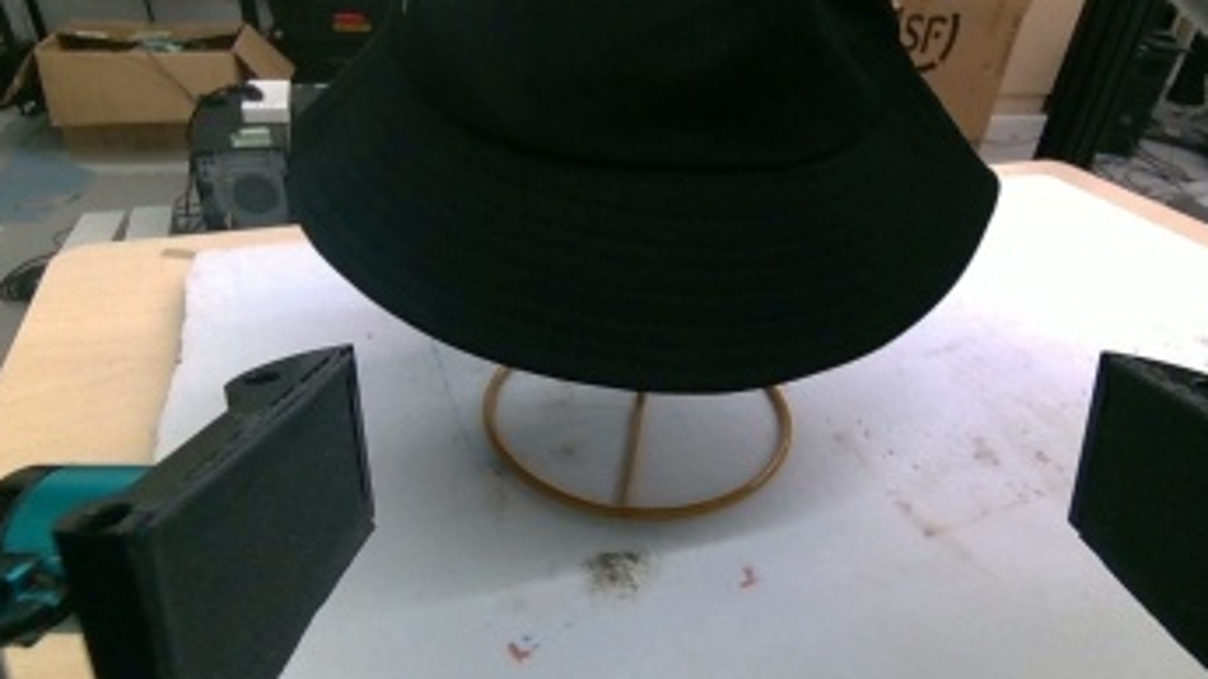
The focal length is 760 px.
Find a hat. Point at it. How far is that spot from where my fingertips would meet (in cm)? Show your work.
Where the fingertips would meet: pixel (709, 389), depth ≈ 11.4 cm
Hat: pixel (642, 176), depth ≈ 24.0 cm
Forward = object depth - fingertip depth = 24.0 - 11.4 = 12.6 cm
Right of the fingertips ≈ -1.0 cm
Down from the fingertips ≈ -5.9 cm
Straight-line distance = √(forward² + right² + down²) = √(12.6² + (-1.0)² + (-5.9)²) = 13.9 cm
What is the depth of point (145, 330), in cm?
45.5
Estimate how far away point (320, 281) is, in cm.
48.9
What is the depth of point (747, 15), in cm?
22.3
